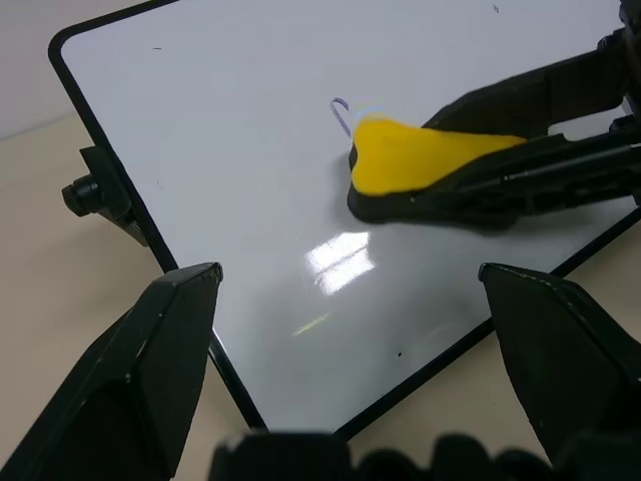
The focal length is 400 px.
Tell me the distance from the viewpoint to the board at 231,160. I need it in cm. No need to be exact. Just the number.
15

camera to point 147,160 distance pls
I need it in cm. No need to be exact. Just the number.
15

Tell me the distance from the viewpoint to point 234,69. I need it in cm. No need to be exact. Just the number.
17

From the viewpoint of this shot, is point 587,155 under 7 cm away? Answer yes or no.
No

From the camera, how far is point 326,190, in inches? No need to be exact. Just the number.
6

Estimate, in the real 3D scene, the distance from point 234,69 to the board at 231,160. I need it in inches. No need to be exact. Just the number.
2

